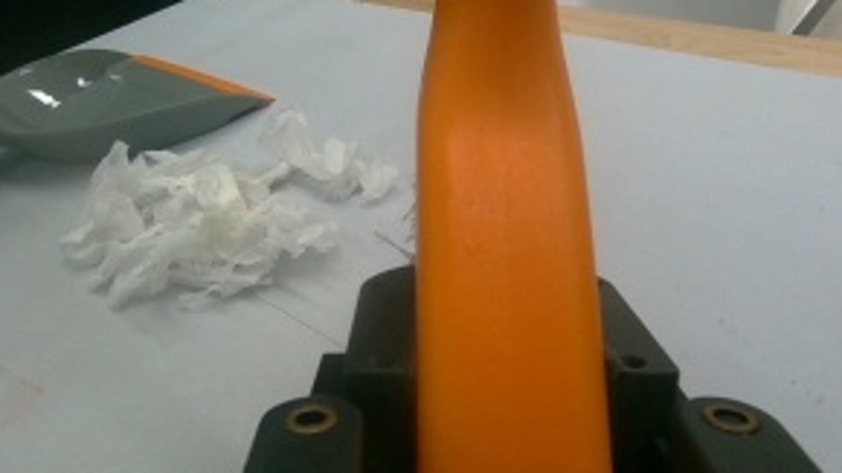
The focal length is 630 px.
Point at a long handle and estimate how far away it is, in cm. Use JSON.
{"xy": [515, 442], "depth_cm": 7.0}
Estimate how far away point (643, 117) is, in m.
0.351
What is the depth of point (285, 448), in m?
0.067
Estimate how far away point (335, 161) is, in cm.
32.8
